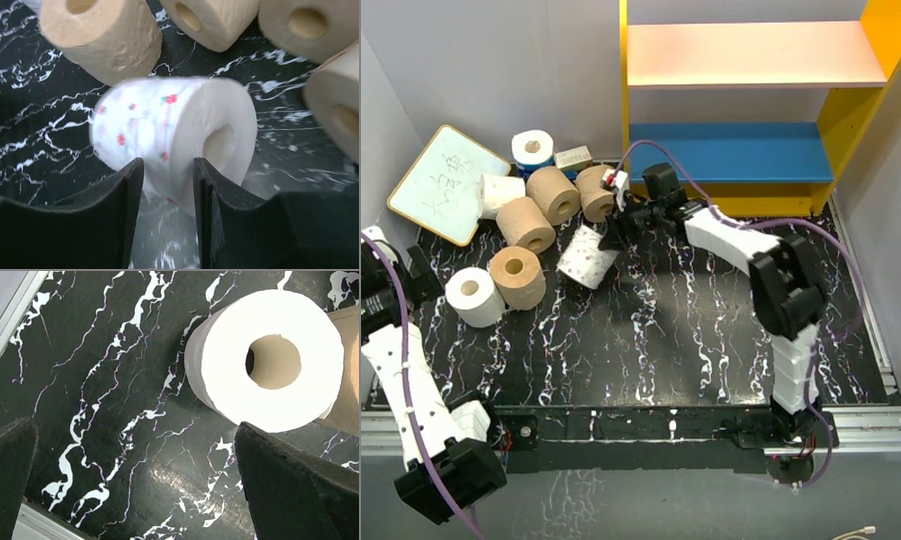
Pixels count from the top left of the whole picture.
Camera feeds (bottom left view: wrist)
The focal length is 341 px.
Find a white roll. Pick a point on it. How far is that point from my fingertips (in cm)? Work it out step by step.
Where the fingertips would meet: pixel (133, 426), depth: about 14.9 cm
White roll: pixel (269, 359), depth: about 29.2 cm
Ahead = object depth - fingertip depth = 29.2 - 14.9 = 14.3 cm
Right of the fingertips: about 11.6 cm
Down from the fingertips: about -3.9 cm
Total distance = sqrt(ahead^2 + right^2 + down^2) = sqrt(14.3^2 + 11.6^2 + (-3.9)^2) = 18.8 cm
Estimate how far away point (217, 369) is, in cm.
24.4
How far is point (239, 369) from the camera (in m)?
0.244
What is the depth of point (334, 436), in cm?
34.8
